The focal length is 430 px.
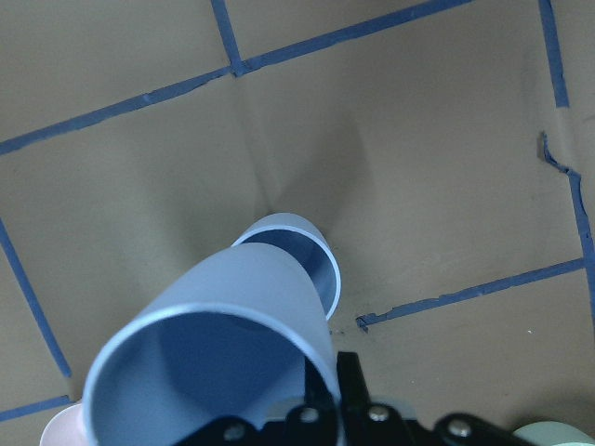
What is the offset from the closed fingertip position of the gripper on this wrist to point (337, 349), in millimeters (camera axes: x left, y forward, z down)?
(-21, 231, 58)

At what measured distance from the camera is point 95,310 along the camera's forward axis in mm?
389

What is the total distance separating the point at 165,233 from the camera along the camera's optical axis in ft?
1.22

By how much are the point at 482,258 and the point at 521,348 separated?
0.09 metres

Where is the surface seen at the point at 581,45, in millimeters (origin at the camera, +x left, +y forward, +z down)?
(-216, 331, -136)

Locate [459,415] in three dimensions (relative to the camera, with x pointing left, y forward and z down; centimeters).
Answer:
(-4.0, 10.8, 5.0)

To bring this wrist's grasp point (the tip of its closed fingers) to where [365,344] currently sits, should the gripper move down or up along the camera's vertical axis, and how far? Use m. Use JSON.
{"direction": "down", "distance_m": 0.052}

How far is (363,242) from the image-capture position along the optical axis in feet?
1.21

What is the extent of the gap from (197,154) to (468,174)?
224 mm

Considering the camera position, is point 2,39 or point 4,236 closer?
point 2,39

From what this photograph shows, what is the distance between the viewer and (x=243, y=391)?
0.640ft

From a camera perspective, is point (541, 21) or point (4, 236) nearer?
point (541, 21)

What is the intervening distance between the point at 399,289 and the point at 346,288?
4.6cm

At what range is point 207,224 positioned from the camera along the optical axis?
0.37m

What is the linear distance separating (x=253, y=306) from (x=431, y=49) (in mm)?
283

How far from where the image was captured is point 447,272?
372 millimetres

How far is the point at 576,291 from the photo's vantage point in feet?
1.22

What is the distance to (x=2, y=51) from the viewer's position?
34.3 centimetres

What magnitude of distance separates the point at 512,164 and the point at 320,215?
0.535 ft

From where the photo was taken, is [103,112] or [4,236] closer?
[103,112]

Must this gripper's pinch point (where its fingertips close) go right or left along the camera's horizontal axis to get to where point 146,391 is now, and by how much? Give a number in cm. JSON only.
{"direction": "left", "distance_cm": 7.1}

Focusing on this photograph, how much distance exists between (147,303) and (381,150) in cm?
24.5

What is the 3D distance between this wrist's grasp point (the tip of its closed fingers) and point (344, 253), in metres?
0.21

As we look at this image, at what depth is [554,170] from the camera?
35.2 centimetres

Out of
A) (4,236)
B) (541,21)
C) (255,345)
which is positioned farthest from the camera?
(4,236)

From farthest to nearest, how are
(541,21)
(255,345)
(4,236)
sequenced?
(4,236) > (541,21) > (255,345)

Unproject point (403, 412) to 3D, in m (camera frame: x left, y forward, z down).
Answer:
(-0.028, 0.120, 0.054)
